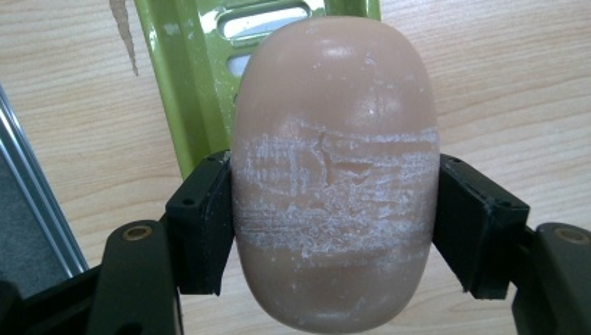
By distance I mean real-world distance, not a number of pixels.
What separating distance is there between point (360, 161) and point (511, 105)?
0.142m

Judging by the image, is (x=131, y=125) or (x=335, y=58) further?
(x=131, y=125)

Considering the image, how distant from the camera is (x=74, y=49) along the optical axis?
15.9 centimetres

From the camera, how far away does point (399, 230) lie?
0.071 metres

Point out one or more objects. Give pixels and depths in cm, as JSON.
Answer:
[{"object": "tan soap bar", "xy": [334, 174], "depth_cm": 6.7}]

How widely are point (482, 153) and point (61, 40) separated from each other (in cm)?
22.8

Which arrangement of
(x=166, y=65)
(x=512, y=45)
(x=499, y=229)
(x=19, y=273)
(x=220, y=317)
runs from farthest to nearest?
(x=19, y=273)
(x=220, y=317)
(x=512, y=45)
(x=166, y=65)
(x=499, y=229)

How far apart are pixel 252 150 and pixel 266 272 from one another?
0.029 metres

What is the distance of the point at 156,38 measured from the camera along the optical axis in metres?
0.124

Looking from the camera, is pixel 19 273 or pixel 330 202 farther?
pixel 19 273

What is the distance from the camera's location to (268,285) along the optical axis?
0.075 metres

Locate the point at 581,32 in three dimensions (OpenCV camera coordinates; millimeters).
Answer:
(141, -67, 152)

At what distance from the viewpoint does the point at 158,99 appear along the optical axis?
0.540 feet

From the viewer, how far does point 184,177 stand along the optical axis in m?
0.136

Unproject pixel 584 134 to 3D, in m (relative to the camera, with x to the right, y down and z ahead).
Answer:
(0.155, -0.018, 0.165)

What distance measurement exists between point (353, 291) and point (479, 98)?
13.8 centimetres

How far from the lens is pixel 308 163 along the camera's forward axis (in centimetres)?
6.7

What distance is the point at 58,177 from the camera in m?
0.177
